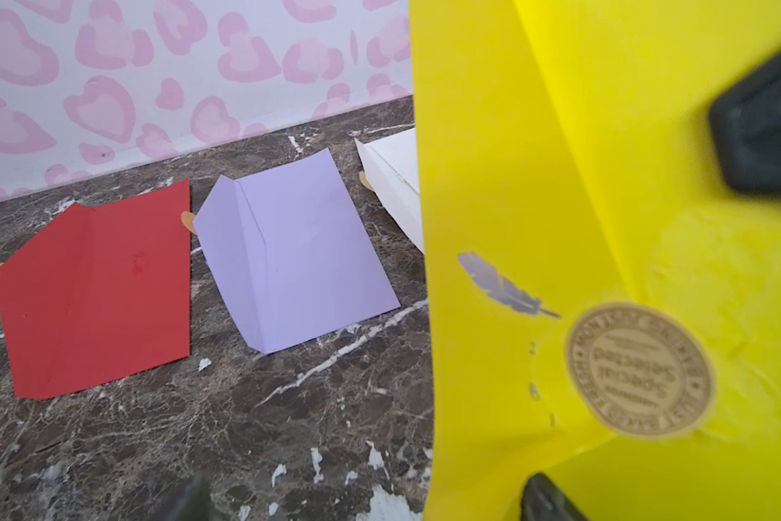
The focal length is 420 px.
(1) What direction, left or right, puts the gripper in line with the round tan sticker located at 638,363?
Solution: right
